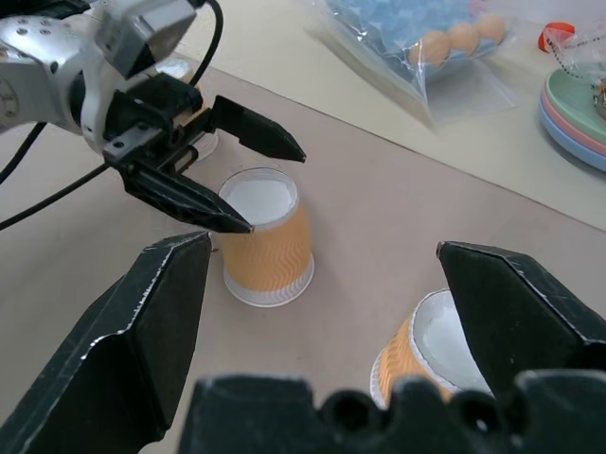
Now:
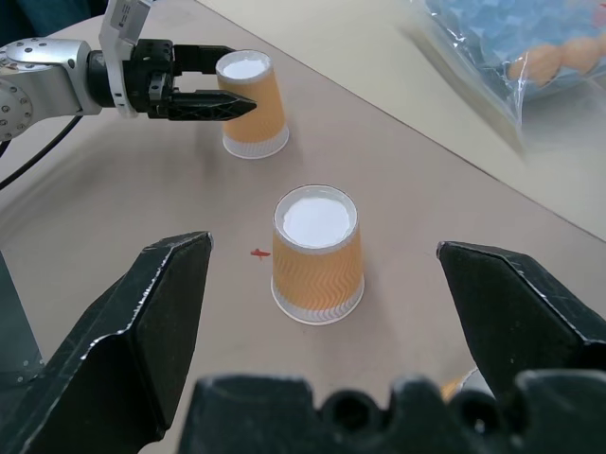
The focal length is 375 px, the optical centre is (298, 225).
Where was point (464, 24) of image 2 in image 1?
[364, 20]
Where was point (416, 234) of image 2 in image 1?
[353, 209]
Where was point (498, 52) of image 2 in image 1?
[397, 41]
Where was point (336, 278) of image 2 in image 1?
[286, 253]
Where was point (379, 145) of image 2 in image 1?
[305, 136]
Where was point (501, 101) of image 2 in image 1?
[407, 83]
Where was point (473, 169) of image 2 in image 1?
[394, 146]
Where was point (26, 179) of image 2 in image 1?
out of view
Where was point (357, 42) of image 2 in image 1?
[269, 46]
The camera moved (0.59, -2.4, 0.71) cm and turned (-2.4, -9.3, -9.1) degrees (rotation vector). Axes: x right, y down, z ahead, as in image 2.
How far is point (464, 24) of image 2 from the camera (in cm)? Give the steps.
In image 1: (364, 20)
Lens distortion: small
Corrected for the turn = (364, 20) rotated by (2.4, 9.3, 9.1) degrees = (468, 7)
Shift in y = 7 - 24 = -17 px
Pixels from centre = 7 - 225 = -218 px
Depth = (focal length * move down - pixels from centre * move ahead) / shift = (375 * (-2.4) - (-218) * 0.71) / (-17) = (-900 - (-154.78)) / (-17) = -745.22 / (-17) = 43.8 cm
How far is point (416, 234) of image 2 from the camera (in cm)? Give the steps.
In image 1: (353, 209)
Lens distortion: small
Corrected for the turn = (353, 209) rotated by (2.4, 9.3, 9.1) degrees = (420, 207)
Shift in y = 207 - 234 = -27 px
Pixels from centre = 207 - 225 = -18 px
Depth = (focal length * move down - pixels from centre * move ahead) / shift = (375 * (-2.4) - (-18) * 0.71) / (-27) = (-900 - (-12.78)) / (-27) = -887.22 / (-27) = 32.9 cm
